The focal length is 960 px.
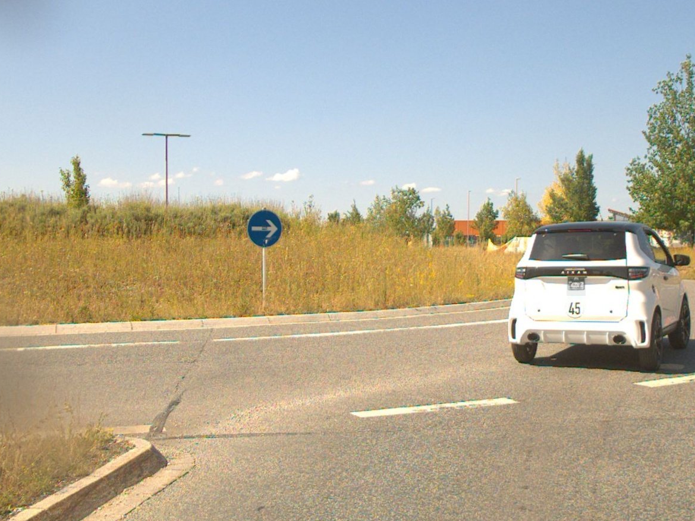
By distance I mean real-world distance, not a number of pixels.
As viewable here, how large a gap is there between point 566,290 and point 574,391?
1450 millimetres

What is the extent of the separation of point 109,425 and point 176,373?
2408 mm

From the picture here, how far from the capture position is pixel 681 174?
52106 millimetres

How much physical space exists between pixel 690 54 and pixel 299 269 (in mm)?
40854

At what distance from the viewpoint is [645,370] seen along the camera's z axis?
9611 mm

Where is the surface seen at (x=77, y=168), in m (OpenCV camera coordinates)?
(-6.58, -2.14, 23.39)

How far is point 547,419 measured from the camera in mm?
7361

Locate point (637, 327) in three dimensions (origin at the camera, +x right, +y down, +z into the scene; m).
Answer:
(2.81, 0.62, 9.31)

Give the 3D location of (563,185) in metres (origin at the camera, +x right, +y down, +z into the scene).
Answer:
(15.43, -5.10, 68.27)

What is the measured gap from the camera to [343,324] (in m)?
14.0

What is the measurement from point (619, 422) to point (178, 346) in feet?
19.9

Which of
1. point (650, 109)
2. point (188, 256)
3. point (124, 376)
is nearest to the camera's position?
point (124, 376)

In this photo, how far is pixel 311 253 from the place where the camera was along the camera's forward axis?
19411mm

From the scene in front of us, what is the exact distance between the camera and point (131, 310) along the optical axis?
14.6m

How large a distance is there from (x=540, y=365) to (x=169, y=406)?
406 cm

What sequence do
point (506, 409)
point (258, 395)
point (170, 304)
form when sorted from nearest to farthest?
point (506, 409) < point (258, 395) < point (170, 304)

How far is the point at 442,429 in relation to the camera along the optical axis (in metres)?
7.08

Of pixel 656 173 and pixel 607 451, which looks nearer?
pixel 607 451

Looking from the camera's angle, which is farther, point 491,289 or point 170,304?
point 491,289

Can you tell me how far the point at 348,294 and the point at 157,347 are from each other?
4.95 m

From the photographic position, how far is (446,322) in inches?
560

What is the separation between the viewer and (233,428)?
7141mm

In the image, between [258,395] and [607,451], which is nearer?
[607,451]
